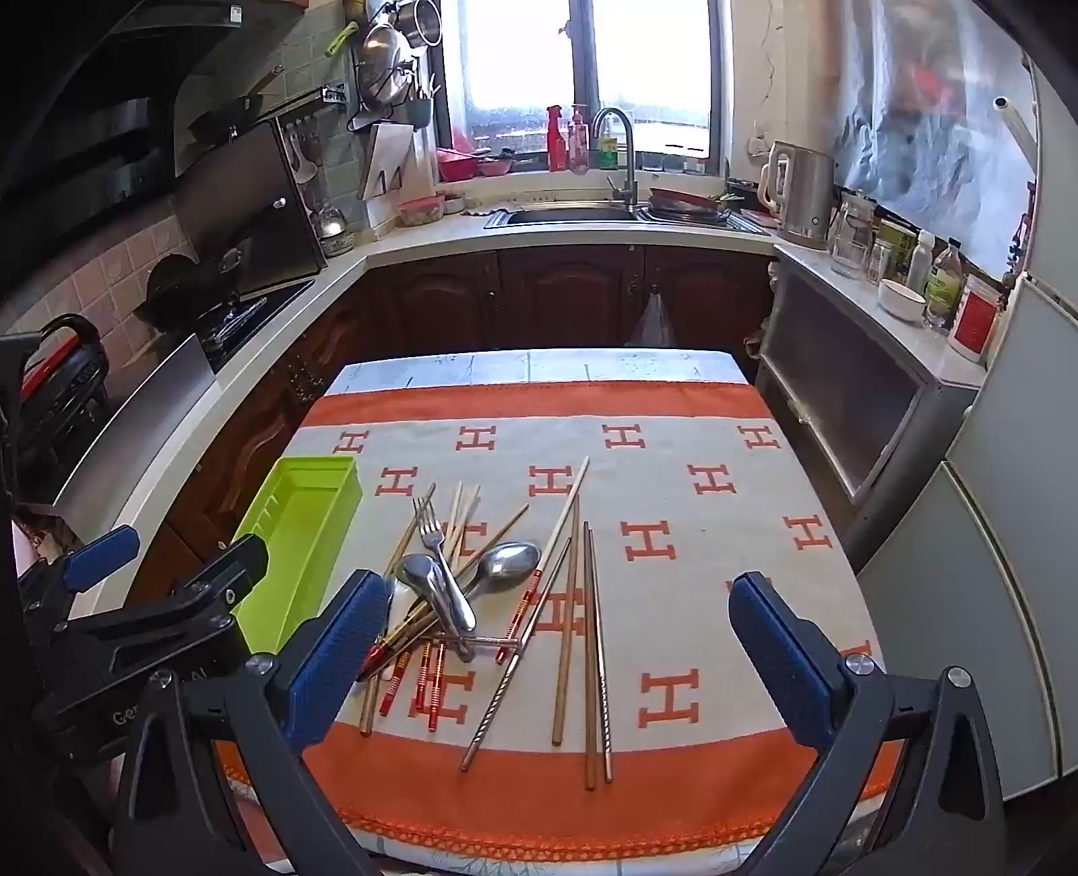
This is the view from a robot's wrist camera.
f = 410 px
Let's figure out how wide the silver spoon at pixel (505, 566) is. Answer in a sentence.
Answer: The real width of the silver spoon at pixel (505, 566) is roughly 5 cm.
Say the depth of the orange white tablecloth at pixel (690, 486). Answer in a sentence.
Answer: The orange white tablecloth at pixel (690, 486) has a depth from the camera of 42 cm.
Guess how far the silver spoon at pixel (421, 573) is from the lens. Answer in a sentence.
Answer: Seen from the camera, the silver spoon at pixel (421, 573) lies at a depth of 33 cm.
